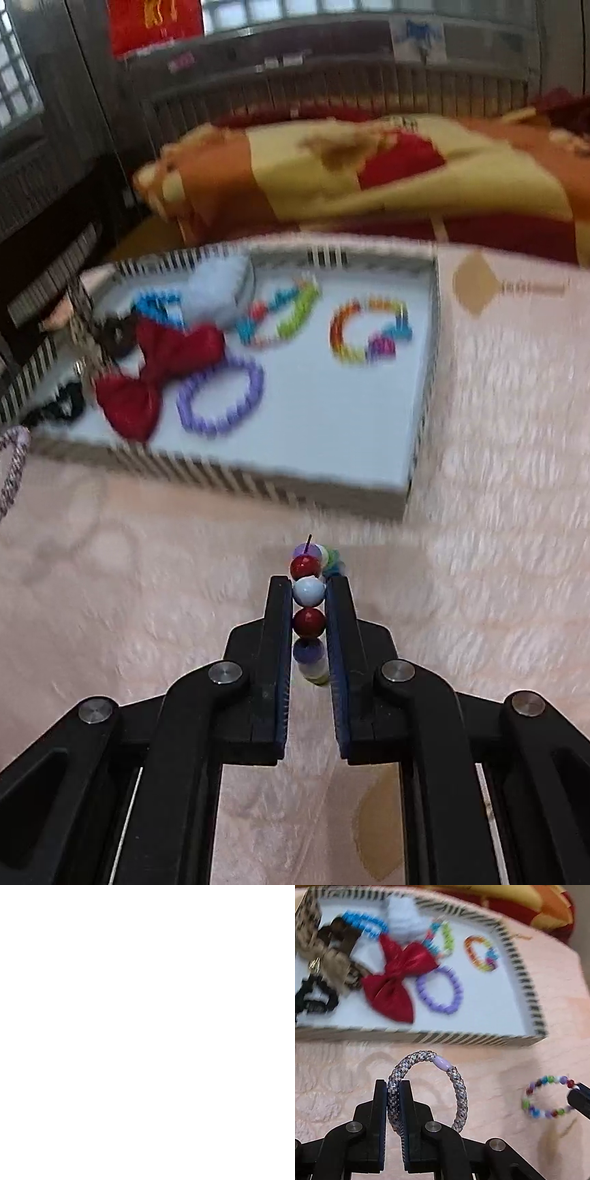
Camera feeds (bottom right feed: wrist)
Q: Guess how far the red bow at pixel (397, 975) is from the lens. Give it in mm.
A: Roughly 212 millimeters
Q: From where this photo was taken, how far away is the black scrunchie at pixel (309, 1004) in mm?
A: Roughly 161 millimeters
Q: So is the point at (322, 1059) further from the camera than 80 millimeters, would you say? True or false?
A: True
